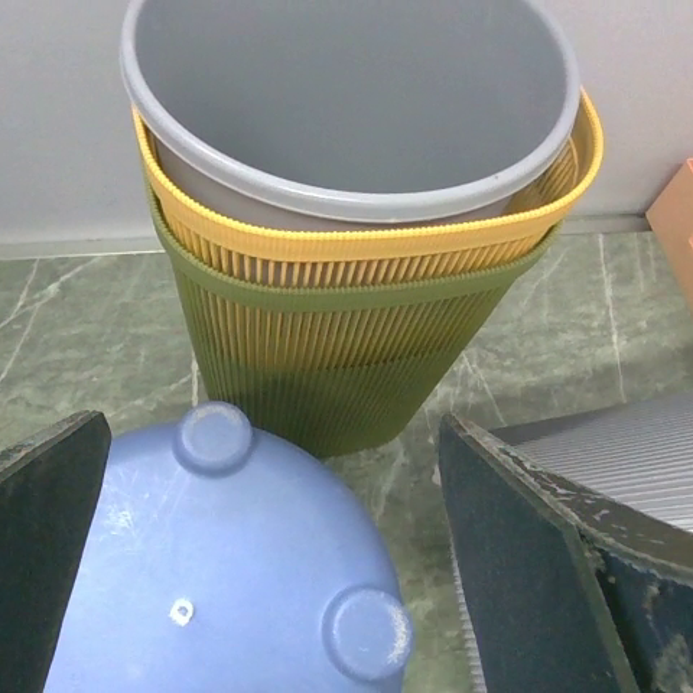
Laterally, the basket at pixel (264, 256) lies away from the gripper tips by 1.0 centimetres left.
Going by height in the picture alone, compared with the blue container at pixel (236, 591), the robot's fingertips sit higher.
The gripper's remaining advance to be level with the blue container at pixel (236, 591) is 0.7 centimetres.
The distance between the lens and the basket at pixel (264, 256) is 28.9 centimetres.
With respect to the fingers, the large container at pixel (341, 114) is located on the right.
